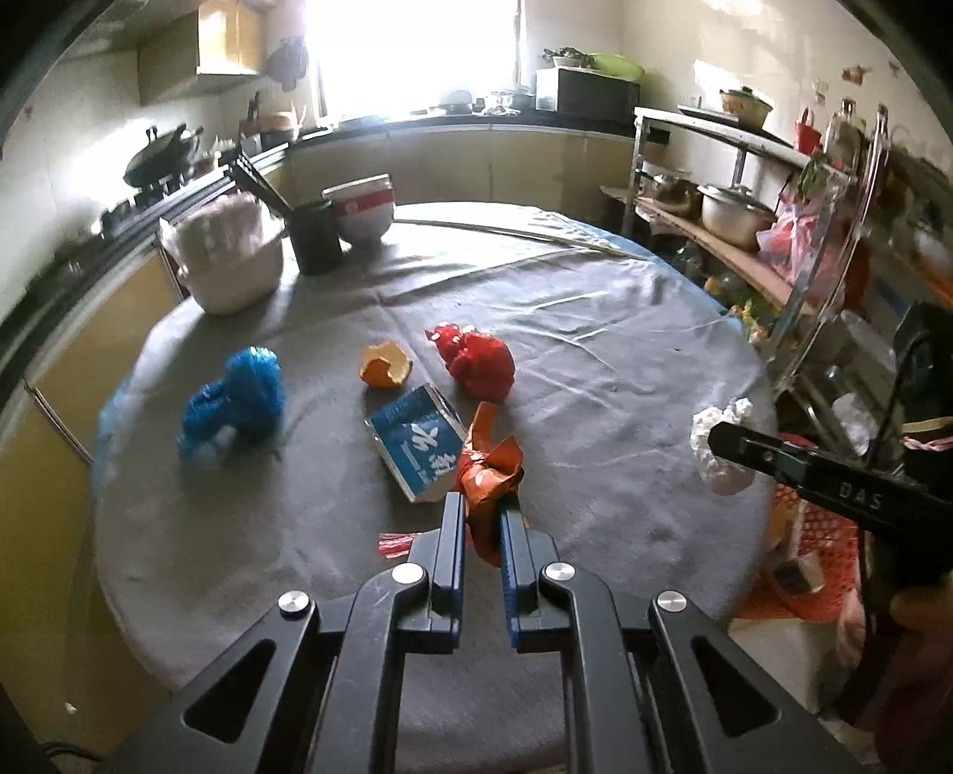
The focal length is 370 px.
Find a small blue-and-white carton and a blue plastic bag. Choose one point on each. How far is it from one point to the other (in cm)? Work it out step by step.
Small blue-and-white carton: at (418, 433), depth ~ 23.8 cm
Blue plastic bag: at (246, 401), depth ~ 25.7 cm
Difference in the image plane ~ 15.2 cm
Depth difference = 25.7 - 23.8 = 1.9 cm
Total distance = sqrt(difference in the image plane**2 + depth difference**2) = sqrt(15.2**2 + 1.9**2) = 15.3 cm
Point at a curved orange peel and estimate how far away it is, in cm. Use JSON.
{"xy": [385, 364], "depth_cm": 29.6}
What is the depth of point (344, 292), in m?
0.442
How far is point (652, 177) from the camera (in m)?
0.792
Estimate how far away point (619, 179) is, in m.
1.360
